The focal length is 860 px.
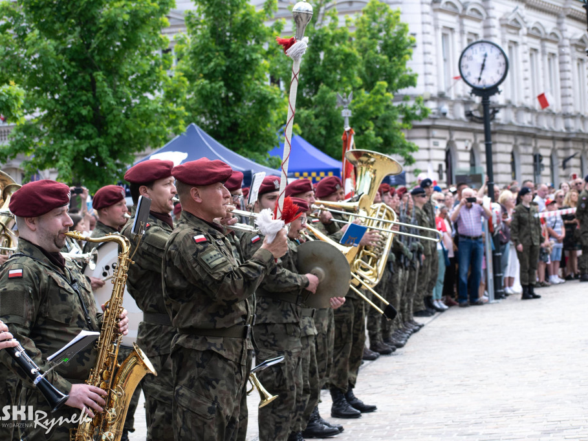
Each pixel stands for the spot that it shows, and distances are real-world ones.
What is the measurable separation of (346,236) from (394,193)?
20.8ft

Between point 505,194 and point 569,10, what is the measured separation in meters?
33.5

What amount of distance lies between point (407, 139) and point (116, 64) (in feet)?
72.0

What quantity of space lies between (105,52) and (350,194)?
27.8 feet

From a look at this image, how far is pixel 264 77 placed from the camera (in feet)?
68.8

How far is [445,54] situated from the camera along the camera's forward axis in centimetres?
4032

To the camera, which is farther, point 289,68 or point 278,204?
point 289,68

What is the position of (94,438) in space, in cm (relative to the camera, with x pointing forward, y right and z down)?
(451, -105, 115)

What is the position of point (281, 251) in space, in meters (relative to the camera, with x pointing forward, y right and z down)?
(4.79, -0.07, 0.18)

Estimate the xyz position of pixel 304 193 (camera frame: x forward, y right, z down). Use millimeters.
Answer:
(7733, 93, -242)

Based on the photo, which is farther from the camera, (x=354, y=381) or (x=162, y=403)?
(x=354, y=381)

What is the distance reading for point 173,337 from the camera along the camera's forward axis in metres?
5.46

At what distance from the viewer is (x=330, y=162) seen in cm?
1843

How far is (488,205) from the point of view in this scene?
57.6ft

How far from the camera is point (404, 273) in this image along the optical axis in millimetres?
13721

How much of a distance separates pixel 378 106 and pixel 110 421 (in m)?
26.5

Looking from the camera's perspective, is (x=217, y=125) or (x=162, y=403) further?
(x=217, y=125)

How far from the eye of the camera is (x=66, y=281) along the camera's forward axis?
15.1 feet

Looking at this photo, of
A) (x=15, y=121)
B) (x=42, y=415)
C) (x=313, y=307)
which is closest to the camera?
(x=42, y=415)

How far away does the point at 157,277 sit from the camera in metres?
5.59

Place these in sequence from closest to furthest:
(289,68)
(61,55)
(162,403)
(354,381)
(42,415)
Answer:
(42,415), (162,403), (354,381), (61,55), (289,68)

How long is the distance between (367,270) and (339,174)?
8219 mm

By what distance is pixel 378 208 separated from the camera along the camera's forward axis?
955cm
